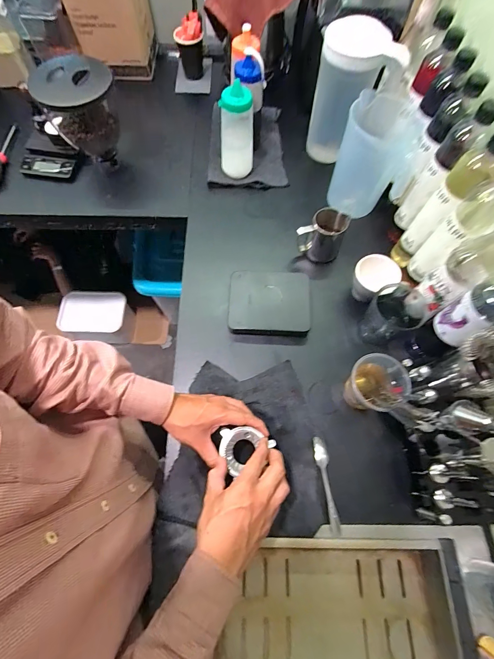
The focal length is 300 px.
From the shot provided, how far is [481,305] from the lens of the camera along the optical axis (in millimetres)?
431

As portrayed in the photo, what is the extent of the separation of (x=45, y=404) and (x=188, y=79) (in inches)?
39.60

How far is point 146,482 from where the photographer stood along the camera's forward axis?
0.490 metres

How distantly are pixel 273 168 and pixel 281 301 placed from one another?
39.1 cm

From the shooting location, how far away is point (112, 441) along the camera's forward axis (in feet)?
1.352

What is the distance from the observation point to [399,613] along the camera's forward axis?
0.464 m

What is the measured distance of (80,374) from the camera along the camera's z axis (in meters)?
0.390

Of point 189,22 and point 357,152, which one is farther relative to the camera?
point 189,22

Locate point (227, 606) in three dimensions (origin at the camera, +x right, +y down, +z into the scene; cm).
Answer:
(-2.0, 28.9, 31.7)

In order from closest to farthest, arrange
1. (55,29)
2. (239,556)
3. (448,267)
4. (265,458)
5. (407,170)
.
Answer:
(239,556), (265,458), (448,267), (407,170), (55,29)

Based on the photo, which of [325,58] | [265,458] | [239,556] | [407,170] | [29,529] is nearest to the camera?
[29,529]

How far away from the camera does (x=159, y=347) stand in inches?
62.30

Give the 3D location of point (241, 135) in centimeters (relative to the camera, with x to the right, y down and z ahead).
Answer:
(-1.2, -42.6, 66.8)

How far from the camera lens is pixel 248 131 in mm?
661

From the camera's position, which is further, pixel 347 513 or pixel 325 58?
pixel 325 58

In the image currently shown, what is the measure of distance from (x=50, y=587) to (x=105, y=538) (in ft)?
0.290

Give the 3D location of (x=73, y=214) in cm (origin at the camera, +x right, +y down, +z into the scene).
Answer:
(-40.1, -26.5, 70.2)

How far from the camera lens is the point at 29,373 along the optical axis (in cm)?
35.5

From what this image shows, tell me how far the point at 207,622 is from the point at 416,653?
0.400 meters

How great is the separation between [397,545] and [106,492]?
0.430 meters

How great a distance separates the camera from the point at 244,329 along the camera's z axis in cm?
57.3

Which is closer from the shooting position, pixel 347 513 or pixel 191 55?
pixel 347 513

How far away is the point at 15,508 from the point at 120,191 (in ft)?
2.352
